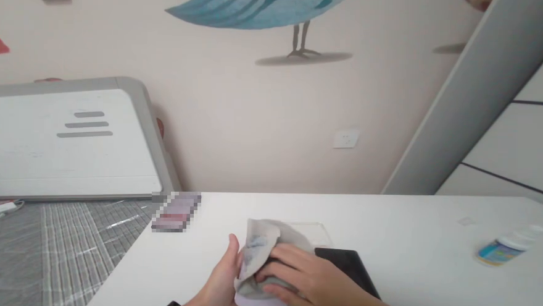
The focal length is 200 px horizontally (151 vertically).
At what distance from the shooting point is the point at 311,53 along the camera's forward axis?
0.741m

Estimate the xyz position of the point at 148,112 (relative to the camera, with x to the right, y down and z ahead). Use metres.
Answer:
(-0.401, -0.179, 0.607)

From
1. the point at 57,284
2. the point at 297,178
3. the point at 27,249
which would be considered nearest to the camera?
the point at 57,284

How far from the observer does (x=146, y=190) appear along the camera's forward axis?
707mm

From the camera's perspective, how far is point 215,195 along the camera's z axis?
514 mm

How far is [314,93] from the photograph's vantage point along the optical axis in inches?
33.19

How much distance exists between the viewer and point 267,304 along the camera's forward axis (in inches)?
8.28

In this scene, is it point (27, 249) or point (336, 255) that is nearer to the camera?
point (336, 255)

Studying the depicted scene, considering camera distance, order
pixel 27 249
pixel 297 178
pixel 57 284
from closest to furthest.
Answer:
pixel 57 284, pixel 27 249, pixel 297 178

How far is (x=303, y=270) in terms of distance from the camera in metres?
0.216

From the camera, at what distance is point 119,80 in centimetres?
55.5

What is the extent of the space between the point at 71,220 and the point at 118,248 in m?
0.326

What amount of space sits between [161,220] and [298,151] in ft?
2.359

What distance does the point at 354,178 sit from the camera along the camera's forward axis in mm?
1003

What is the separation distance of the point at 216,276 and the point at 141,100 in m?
0.666

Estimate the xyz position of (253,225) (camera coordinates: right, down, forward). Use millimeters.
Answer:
(-27, 150, 288)

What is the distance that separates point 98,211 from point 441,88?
4.526ft

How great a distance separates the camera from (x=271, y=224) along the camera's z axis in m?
0.301

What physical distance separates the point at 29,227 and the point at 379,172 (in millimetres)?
1468

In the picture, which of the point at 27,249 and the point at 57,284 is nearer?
the point at 57,284

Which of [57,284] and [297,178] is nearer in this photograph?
[57,284]

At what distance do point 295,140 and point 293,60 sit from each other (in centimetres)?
38.4

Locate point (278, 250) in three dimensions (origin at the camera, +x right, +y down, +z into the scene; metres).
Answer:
(0.010, 0.166, 0.238)
